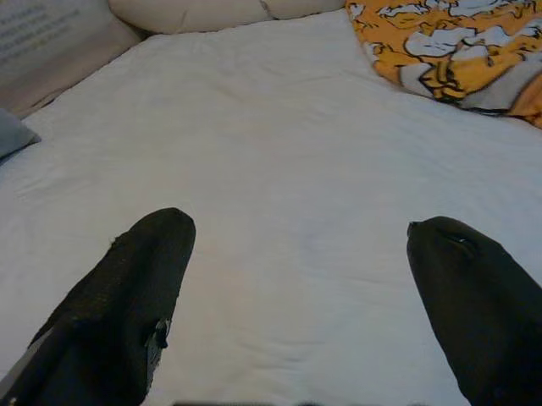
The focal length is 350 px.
> Report the depth value at the point at (277, 15). Give it in millimetres.
1087 mm.
> Which of the point at (114, 225) and the point at (109, 282) is at the greater distance from the camera?
The point at (114, 225).
> Of the point at (14, 327) and the point at (282, 135), which sits deeper in the scene?
The point at (282, 135).
> How far back from the lens is the point at (253, 42) (millimetres)?
920 mm.
> depth from camera for the point at (189, 155)
Give it in millimetres.
522 mm.
> How far is it from the point at (109, 282) over to the point at (253, 42) (millimetres)?
966 mm.
